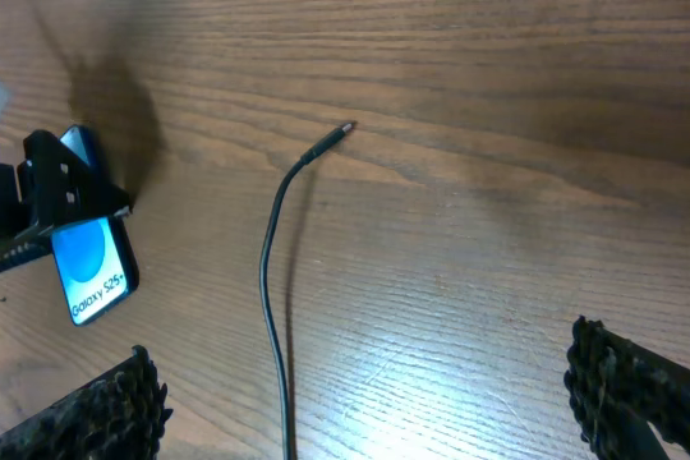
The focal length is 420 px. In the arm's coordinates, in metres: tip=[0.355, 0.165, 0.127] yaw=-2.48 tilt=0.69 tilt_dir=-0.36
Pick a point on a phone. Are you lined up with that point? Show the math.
Phone: pixel (96, 266)
Where the gripper would land if it went straight down: (453, 329)
Error right in the picture ~ -0.268 m
Error up in the picture ~ 0.036 m
Picture right, in the arm's axes = (cos(yaw), sin(yaw)) = (cos(-2.48), sin(-2.48)) = (-0.789, -0.614)
Picture up, in the arm's axes = (-sin(yaw), cos(yaw)) = (0.614, -0.789)
Move = error right * picture right + error up * picture up = -0.268 * (-0.789, -0.614) + 0.036 * (0.614, -0.789) = (0.234, 0.136) m
New position = tip + move = (0.355, 0.165) + (0.234, 0.136) = (0.589, 0.301) m
Length of the move = sqrt(0.234**2 + 0.136**2) = 0.271 m
Lined up (within 0.02 m)? 0.271 >= 0.02, so no
